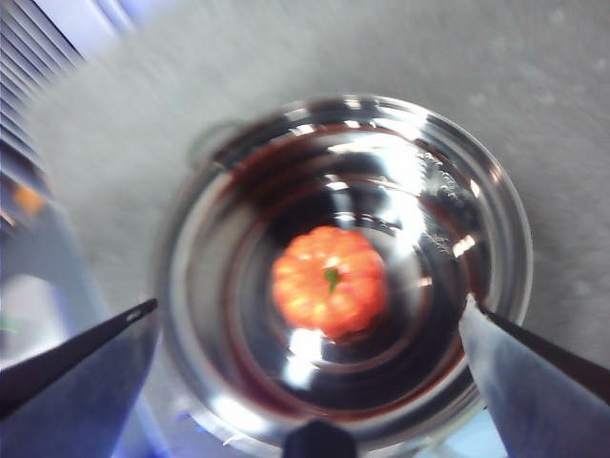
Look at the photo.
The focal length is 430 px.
What's the distance to the pumpkin seen at <331, 281> from the camera position, in cm? Digits only. -> 28.8
From where this photo was taken, how far away is the surface at <95, 364>, in cm? Digits only. -> 8.2
From the camera's point of view, is the surface at <391, 230> or the surface at <71, 352> farther away? -> surface at <391, 230>
What depth does the camera see the surface at <591, 190> at, in cm? Digits only. -> 38.0
I'd like the distance from the camera to the surface at <559, 172>. Give it in cm. Digits only. -> 39.3
As seen in the photo, which lies farther from the camera: the surface at <512, 33> or the surface at <319, 348>? -> surface at <512, 33>
